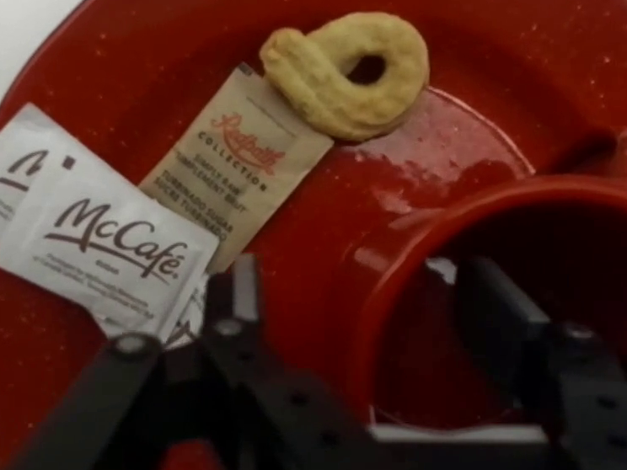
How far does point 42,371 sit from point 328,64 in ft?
0.47

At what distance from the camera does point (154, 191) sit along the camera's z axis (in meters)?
0.22

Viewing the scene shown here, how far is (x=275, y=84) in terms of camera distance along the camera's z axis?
0.21 metres

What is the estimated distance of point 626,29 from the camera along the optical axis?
0.21 meters

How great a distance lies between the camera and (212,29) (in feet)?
0.68

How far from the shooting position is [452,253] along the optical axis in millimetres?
223

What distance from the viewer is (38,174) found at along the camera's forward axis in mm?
195

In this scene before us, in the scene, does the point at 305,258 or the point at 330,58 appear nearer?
the point at 330,58

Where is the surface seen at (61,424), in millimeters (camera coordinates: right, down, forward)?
(-38, 29, 91)

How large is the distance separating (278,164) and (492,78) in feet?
0.26

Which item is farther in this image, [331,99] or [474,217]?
[331,99]

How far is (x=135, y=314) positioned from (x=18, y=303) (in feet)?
0.13

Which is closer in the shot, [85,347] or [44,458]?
[44,458]

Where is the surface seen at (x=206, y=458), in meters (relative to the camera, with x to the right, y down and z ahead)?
(-0.038, 0.080, 0.218)

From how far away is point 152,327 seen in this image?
0.711ft

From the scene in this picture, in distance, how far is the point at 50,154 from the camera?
0.646 feet

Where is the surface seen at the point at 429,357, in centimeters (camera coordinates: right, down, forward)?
(4.1, 4.4, 22.7)

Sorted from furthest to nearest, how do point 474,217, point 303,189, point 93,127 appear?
point 303,189 → point 93,127 → point 474,217

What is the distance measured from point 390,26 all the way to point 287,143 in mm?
51

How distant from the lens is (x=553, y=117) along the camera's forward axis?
219 millimetres

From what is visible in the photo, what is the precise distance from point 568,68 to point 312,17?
0.09 meters

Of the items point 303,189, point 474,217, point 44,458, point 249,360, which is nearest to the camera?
point 44,458

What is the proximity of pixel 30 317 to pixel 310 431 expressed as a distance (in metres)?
0.15
